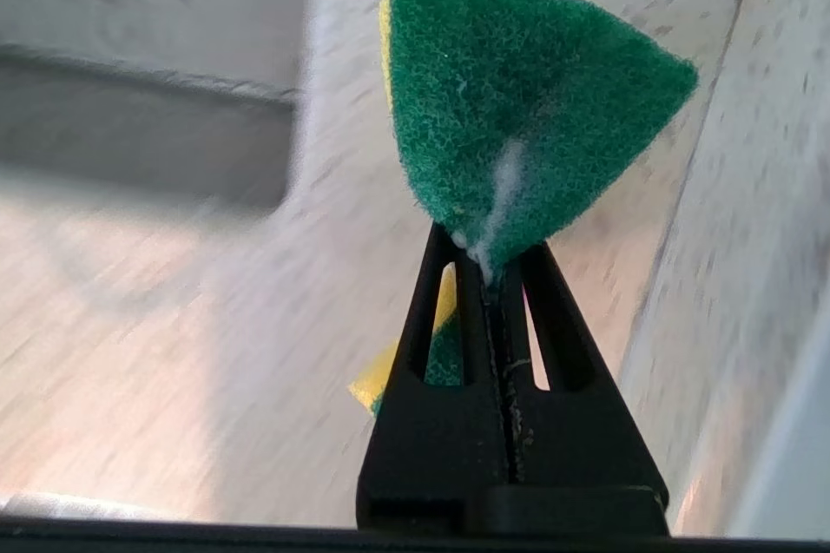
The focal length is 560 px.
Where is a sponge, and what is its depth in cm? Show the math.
Location: (534, 91)
Edges: (407, 177), (583, 1)
Apparent size = sqrt((583 - 407)^2 + (177 - 1)^2) = 249 px
Actual size ≈ 4.4 cm
Distance from the camera = focal length * actual size / apparent size = 560 * 4.4 / 249 = 9.9 cm
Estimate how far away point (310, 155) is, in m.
0.148
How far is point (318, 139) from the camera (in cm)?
14.7
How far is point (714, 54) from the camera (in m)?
0.139
